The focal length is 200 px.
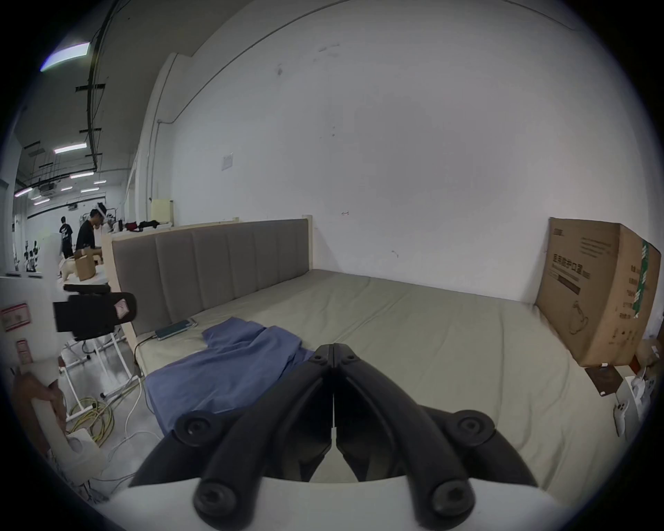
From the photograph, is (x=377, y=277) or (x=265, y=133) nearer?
(x=377, y=277)

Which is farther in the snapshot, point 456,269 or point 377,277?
point 377,277

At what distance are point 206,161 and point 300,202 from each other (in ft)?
5.364

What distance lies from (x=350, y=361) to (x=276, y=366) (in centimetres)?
39.8

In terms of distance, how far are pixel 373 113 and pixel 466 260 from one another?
1019 millimetres

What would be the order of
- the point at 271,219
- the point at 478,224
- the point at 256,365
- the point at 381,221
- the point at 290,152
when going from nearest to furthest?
the point at 256,365 < the point at 478,224 < the point at 381,221 < the point at 290,152 < the point at 271,219

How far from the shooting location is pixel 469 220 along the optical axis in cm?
85.2

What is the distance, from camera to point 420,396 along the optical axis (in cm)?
34.7

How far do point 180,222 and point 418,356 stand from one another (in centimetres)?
351.9

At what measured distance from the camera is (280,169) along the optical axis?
1.378 meters

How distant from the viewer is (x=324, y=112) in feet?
3.588

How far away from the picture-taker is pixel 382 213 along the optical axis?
1.090 meters

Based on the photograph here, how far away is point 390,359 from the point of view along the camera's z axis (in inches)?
18.92

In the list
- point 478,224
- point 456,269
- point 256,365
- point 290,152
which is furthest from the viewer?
point 290,152

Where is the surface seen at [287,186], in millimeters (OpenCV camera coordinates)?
(-333, -599, 1375)

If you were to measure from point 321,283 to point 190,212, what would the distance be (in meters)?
2.446

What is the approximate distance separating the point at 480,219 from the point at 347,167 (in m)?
0.838

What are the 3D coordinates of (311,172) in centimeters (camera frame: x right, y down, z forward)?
(-14.4, -64.4, 125.5)

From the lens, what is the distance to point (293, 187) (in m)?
1.351

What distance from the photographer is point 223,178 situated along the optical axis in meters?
1.753

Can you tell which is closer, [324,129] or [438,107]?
[438,107]

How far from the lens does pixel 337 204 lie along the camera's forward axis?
3.999ft

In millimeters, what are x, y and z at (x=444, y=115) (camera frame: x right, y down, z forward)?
(621, -829, 754)
